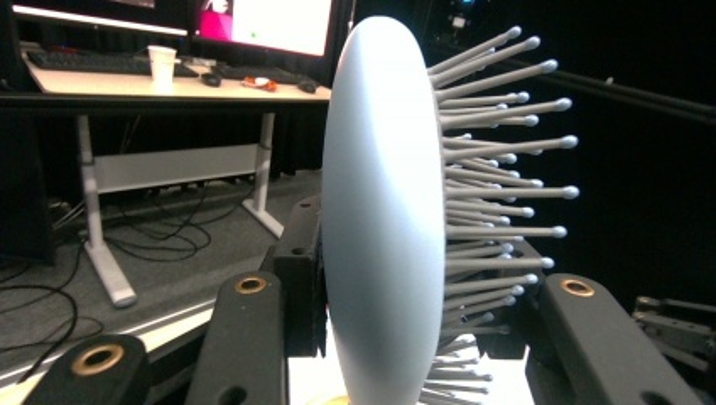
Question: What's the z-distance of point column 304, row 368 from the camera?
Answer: Approx. 0.414 m.

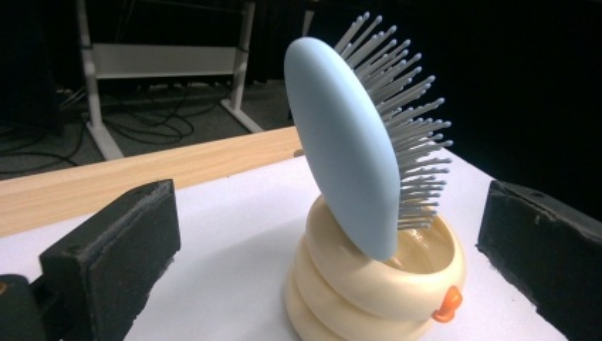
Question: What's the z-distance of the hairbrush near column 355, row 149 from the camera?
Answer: Approx. 0.101 m.

